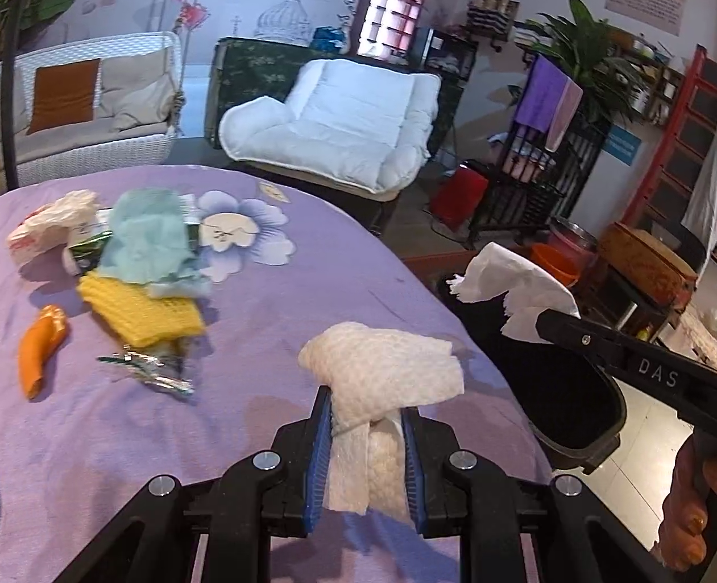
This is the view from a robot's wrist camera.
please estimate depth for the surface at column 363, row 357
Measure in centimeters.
12
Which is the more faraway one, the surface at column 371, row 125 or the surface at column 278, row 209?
surface at column 371, row 125
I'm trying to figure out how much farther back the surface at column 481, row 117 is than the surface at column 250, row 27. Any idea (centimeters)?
61
